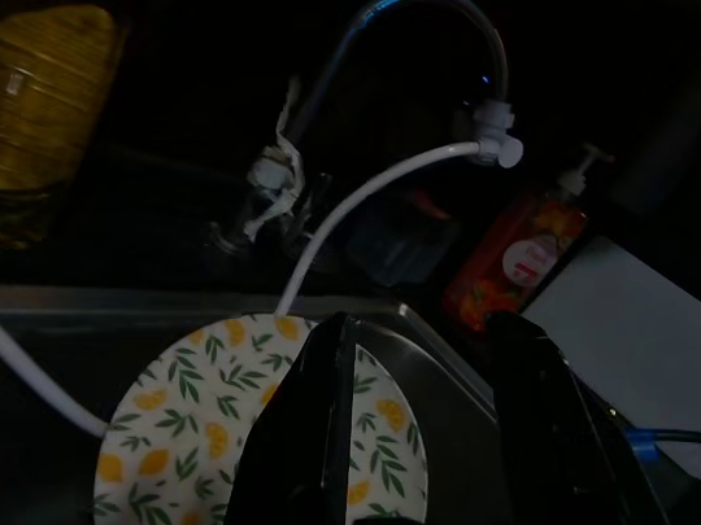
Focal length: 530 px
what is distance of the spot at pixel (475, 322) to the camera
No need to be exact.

The depth of the spot at pixel (475, 322) is 66 centimeters.

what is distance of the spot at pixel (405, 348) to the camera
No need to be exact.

The depth of the spot at pixel (405, 348) is 62 centimeters.

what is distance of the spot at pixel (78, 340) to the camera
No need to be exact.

The depth of the spot at pixel (78, 340) is 36 centimeters.

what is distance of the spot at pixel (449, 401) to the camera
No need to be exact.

The depth of the spot at pixel (449, 401) is 59 centimeters.

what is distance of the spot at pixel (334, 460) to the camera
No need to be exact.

The depth of the spot at pixel (334, 460) is 7 centimeters.

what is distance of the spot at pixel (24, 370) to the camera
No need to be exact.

The depth of the spot at pixel (24, 370) is 32 centimeters.

